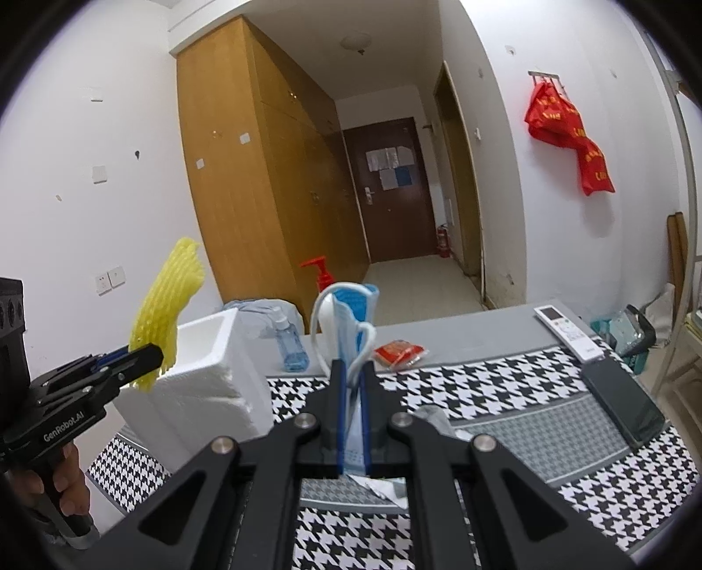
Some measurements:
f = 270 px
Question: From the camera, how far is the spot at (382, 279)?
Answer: 323.6 centimetres

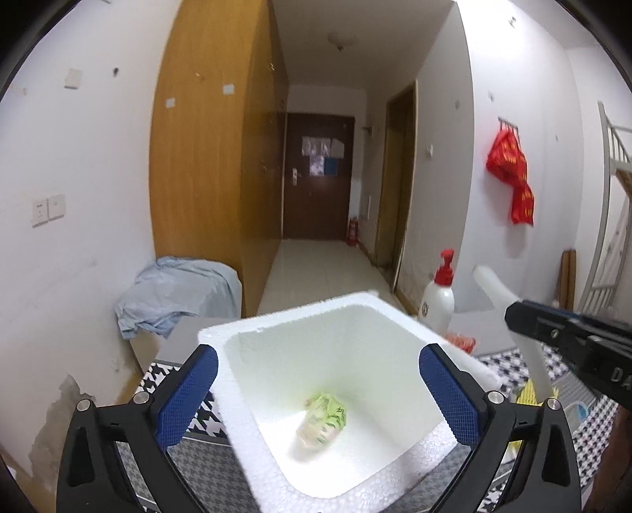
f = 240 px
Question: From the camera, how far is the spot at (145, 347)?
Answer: 91.5 centimetres

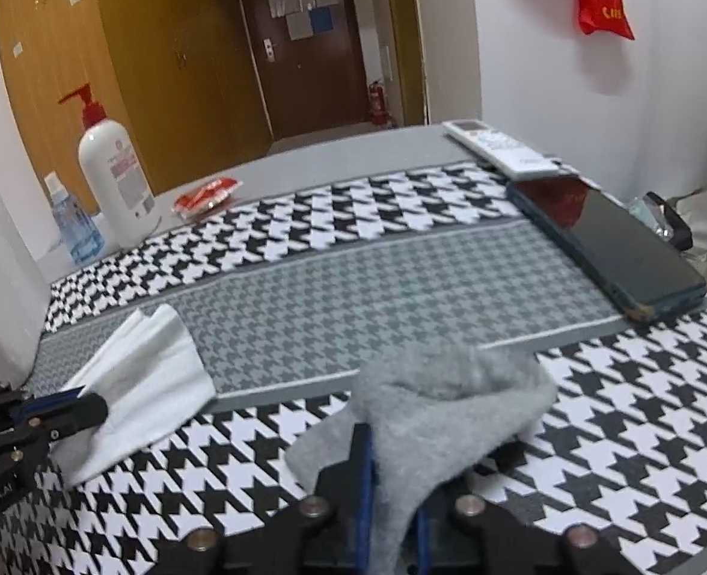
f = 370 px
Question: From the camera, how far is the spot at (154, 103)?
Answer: 132.8 centimetres

